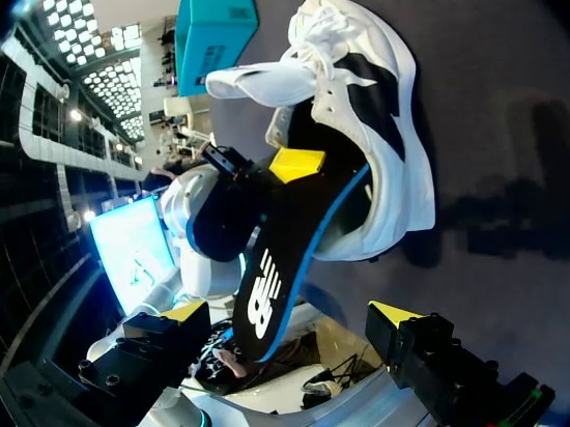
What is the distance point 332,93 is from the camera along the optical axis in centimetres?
12.7

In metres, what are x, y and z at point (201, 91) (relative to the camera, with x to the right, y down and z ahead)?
(-0.270, -0.397, 0.591)

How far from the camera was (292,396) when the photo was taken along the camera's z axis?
6.544 ft

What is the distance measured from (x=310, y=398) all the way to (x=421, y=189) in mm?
2157

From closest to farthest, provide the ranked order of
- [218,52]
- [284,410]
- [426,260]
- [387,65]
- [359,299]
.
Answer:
[387,65] → [426,260] → [359,299] → [218,52] → [284,410]

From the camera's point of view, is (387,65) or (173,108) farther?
(173,108)

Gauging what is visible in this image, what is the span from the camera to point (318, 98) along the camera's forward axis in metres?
0.127

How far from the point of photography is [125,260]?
143.9 centimetres

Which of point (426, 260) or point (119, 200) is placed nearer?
point (426, 260)

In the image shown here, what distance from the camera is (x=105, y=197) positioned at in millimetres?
5015

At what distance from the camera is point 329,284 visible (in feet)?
1.278

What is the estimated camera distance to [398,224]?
6.08 inches

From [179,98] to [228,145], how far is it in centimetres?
261.9

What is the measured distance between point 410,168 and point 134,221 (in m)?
1.864

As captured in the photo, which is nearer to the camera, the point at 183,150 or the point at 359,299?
the point at 359,299

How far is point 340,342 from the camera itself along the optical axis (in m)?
2.006

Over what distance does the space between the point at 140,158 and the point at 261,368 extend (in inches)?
253.92

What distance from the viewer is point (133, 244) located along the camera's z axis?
1.466 meters

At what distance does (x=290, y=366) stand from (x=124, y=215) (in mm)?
2805

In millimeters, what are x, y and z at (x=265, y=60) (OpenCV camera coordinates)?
(-39, -303, 354)

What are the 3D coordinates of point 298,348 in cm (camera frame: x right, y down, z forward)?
(18.5, 184.8, 257.3)

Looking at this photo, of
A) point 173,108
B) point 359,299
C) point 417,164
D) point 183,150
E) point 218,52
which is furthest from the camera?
point 183,150

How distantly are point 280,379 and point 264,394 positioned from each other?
13.20 inches
